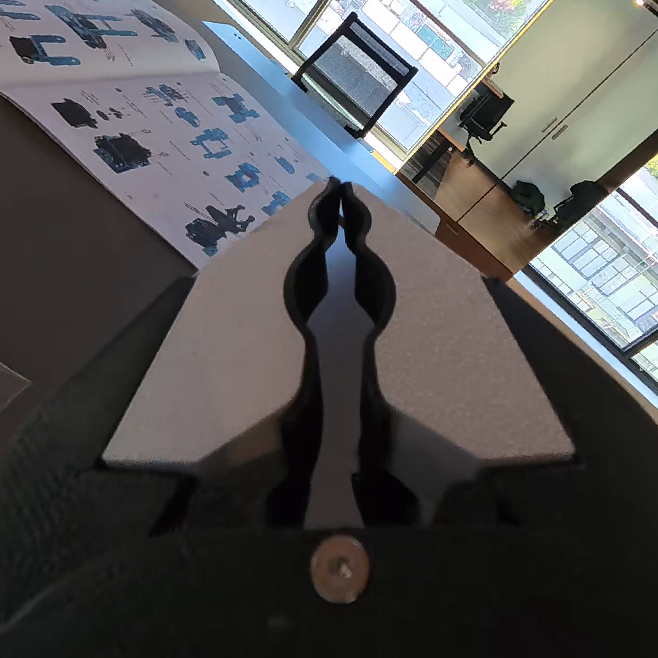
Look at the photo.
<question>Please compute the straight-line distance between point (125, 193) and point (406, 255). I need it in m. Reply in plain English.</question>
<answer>Looks like 0.270 m.</answer>
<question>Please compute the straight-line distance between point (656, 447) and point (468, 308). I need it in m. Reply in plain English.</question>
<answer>Looks like 0.033 m.</answer>
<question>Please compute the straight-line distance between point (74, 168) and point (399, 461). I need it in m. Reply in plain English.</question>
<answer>Looks like 0.303 m.</answer>
